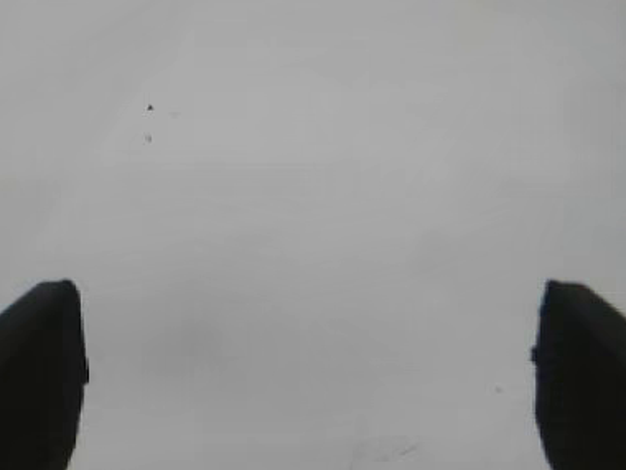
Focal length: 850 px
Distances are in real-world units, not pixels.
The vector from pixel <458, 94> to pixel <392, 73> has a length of 37 mm.
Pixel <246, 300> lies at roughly 385 mm from the camera.
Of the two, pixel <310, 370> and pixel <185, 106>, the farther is pixel <185, 106>.
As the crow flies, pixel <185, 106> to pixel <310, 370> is 156 mm.
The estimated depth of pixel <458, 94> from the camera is 438 mm.
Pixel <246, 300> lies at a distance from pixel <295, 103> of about 113 mm.
